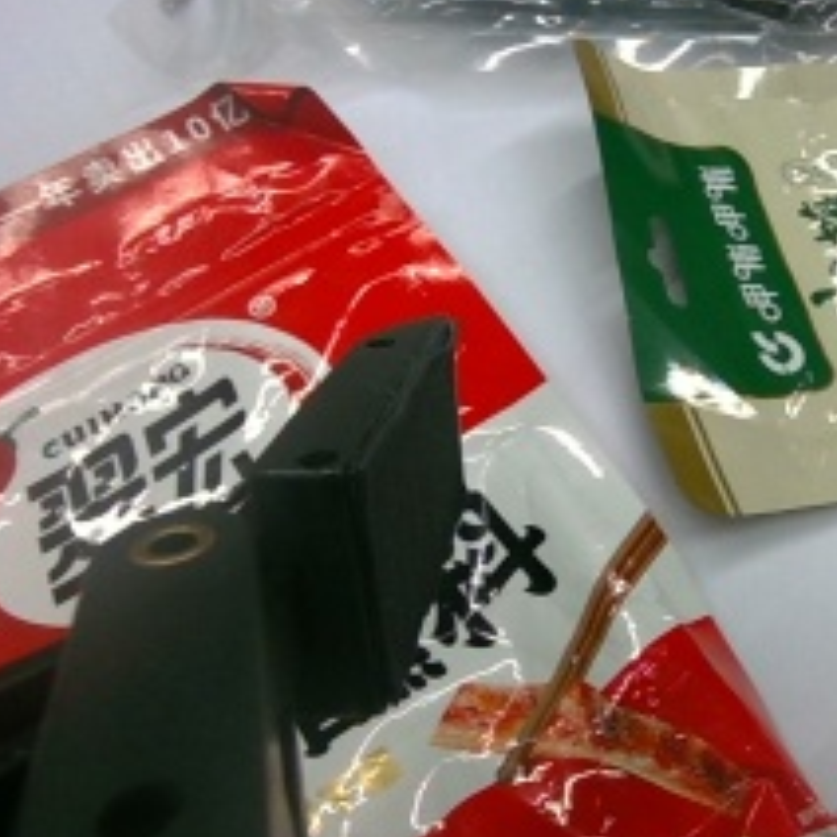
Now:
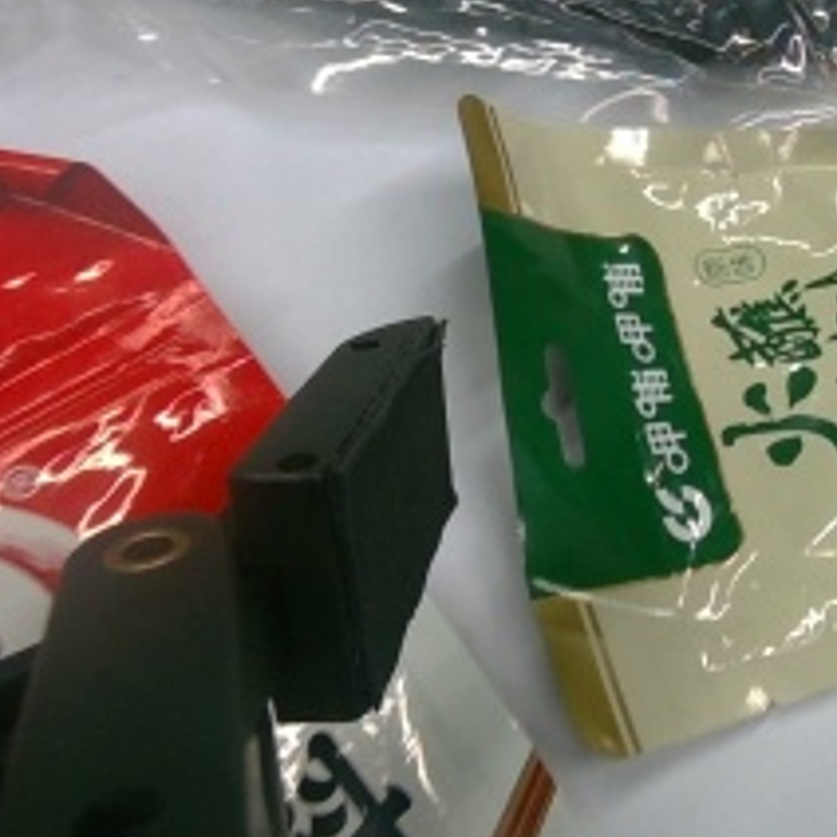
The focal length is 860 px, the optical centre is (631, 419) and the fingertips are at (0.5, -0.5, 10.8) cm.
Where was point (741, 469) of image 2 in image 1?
[829, 322]
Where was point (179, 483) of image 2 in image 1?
[377, 313]
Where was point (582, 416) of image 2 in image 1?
[682, 268]
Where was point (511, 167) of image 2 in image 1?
[620, 97]
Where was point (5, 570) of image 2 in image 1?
[251, 363]
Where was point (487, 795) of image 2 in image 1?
[608, 533]
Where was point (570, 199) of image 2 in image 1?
[670, 121]
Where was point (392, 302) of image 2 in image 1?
[531, 212]
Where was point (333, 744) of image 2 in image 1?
[484, 495]
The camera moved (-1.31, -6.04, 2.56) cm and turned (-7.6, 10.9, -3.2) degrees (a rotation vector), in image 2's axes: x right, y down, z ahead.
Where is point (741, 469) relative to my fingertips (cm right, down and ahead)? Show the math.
In image 1: (829, 322)
Lens distortion: small
With the camera's turn undone = (829, 322) rotated by (7.6, -10.9, 3.2) degrees = (673, 215)
Shift in y = 215 - 469 = -254 px
Pixels from centre = 215 - 419 = -204 px
Depth = (focal length * move down - pixels from centre * move ahead) / shift = (860 * (-6.04) - (-204) * 2.56) / (-254) = (-5194.4 - (-522.24)) / (-254) = -4672.16 / (-254) = 18.4 cm
Right of the camera = (x - centre x) * depth / focal length = (741 - 631) * 18.4 / 860 = 2.4 cm
Down from the camera = (y - centre y) * depth / focal length = (469 - 419) * 18.4 / 860 = 1.1 cm
Offset = (right, down, depth) - fingertips = (2.4, 1.1, 18.4) - (0.5, -0.5, 10.8) = (1.9, 1.6, 7.6) cm
Would the fingertips close on that exact spot? no
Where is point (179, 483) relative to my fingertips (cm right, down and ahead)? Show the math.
In image 1: (377, 313)
Lens distortion: small
With the camera's turn undone = (377, 313) rotated by (7.6, -10.9, 3.2) degrees = (186, 160)
Shift in y = 160 - 483 = -323 px
Pixels from centre = 160 - 419 = -259 px
Depth = (focal length * move down - pixels from centre * move ahead) / shift = (860 * (-6.04) - (-259) * 2.56) / (-323) = (-5194.4 - (-663.04)) / (-323) = -4531.36 / (-323) = 14.0 cm
Right of the camera = (x - centre x) * depth / focal length = (179 - 631) * 14.0 / 860 = -7.4 cm
Down from the camera = (y - centre y) * depth / focal length = (483 - 419) * 14.0 / 860 = 1.0 cm
Offset = (right, down, depth) - fingertips = (-7.4, 1.0, 14.0) - (0.5, -0.5, 10.8) = (-7.9, 1.5, 3.2) cm
Would the fingertips close on that exact spot? no
